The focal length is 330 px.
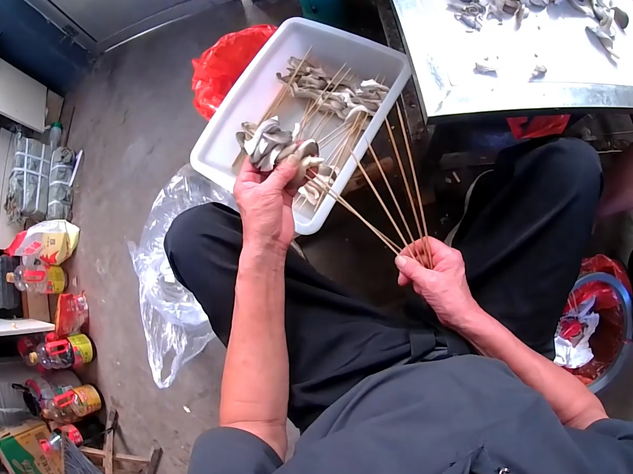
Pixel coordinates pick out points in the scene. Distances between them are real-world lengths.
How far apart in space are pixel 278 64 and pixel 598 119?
98.0cm

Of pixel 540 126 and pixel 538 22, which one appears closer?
pixel 538 22

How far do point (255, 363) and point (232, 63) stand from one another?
0.689 meters

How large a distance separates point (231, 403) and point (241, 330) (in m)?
0.090

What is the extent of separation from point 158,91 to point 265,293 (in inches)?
39.17

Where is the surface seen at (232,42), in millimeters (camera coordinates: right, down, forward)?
(-216, -474, 679)

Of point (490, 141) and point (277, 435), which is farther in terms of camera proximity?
point (490, 141)

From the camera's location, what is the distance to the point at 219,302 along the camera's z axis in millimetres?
401

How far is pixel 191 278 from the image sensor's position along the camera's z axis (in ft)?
1.300

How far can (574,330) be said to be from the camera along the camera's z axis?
55.1cm

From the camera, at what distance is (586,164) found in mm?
283

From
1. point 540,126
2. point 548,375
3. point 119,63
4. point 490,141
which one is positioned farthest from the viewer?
point 119,63

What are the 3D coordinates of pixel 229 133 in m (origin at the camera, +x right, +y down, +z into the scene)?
(-0.168, -0.193, 0.581)

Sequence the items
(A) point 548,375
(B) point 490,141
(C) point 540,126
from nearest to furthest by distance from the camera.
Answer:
(A) point 548,375, (C) point 540,126, (B) point 490,141

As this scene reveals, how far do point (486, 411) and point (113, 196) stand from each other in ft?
3.804

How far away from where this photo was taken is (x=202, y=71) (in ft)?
2.206

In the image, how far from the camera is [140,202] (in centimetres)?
93.5

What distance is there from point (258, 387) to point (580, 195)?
44.1 cm

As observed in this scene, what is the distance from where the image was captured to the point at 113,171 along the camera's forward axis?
97.9cm

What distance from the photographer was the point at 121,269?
93.0 cm

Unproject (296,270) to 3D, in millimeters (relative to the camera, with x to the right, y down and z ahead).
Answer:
(-28, 47, 449)

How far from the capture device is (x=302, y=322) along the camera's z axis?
0.416 m
